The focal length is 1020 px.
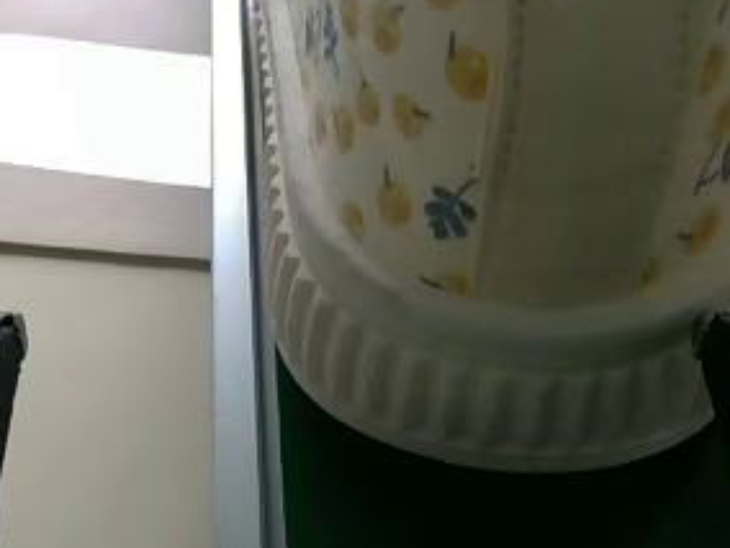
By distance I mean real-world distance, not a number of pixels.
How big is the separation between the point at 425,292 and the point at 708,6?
4.0 cm

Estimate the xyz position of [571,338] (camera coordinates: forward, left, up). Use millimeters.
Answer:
(108, -21, -7)

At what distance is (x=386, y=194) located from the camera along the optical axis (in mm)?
108

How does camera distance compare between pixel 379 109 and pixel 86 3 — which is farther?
pixel 86 3

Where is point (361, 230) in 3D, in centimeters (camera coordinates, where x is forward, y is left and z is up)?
(11.4, 0.1, 0.5)

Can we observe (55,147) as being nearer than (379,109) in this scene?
No

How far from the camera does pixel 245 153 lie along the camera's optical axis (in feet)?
0.50

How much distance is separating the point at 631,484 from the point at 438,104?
0.179ft

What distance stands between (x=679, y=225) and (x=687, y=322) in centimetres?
1.2

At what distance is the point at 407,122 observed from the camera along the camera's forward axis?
0.332 ft

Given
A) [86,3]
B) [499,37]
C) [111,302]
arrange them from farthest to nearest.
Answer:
[86,3], [111,302], [499,37]

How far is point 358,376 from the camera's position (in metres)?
0.12

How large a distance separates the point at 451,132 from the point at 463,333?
0.02m

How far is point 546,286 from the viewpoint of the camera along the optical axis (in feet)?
0.35

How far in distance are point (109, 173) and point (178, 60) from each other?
0.05 m

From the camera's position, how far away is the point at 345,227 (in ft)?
0.38

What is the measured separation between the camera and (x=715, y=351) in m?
0.11

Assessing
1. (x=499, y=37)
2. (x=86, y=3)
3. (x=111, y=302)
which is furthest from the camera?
(x=86, y=3)

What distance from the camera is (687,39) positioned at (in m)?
0.09

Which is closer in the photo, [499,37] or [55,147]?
[499,37]

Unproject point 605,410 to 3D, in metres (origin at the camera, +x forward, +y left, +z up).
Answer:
(0.113, -0.026, -0.015)

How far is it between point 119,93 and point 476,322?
190 millimetres

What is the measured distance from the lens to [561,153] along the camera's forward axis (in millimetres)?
95
